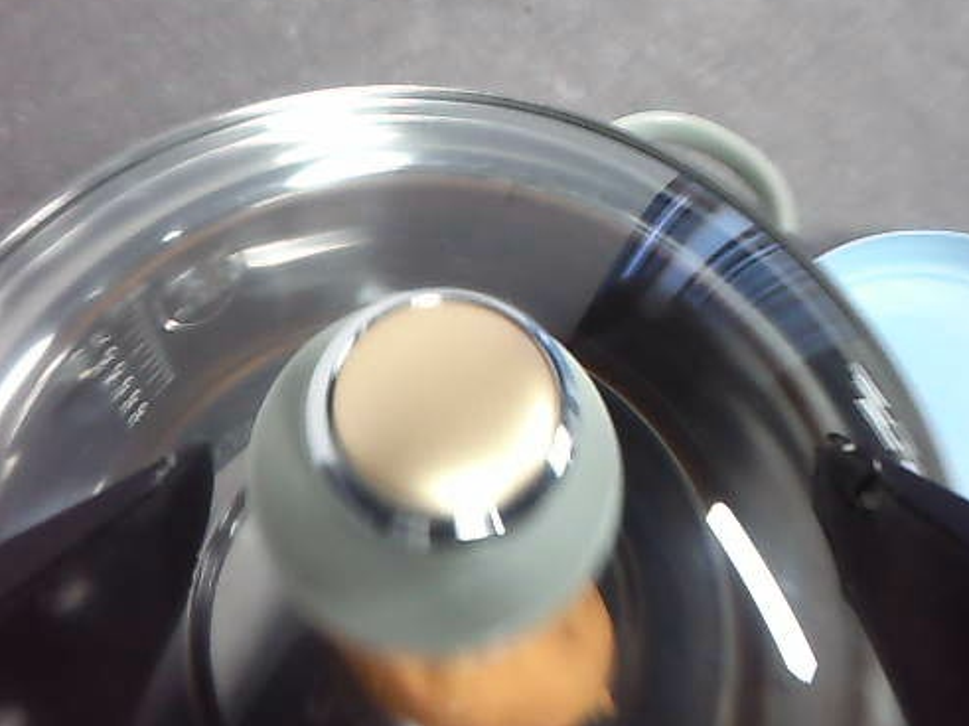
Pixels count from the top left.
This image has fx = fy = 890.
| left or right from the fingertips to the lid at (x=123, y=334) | left |
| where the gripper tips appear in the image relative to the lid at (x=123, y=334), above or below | below |
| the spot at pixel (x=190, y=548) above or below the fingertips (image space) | below |
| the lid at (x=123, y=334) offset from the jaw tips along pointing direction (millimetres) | 89 |
